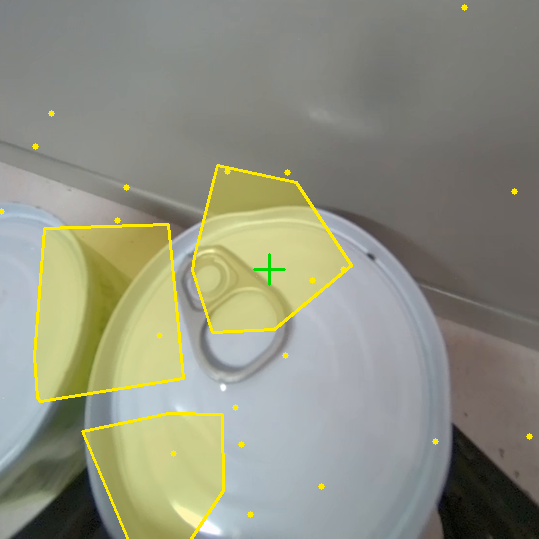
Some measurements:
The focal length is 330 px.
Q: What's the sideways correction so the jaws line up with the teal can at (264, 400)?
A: Left 3 mm.
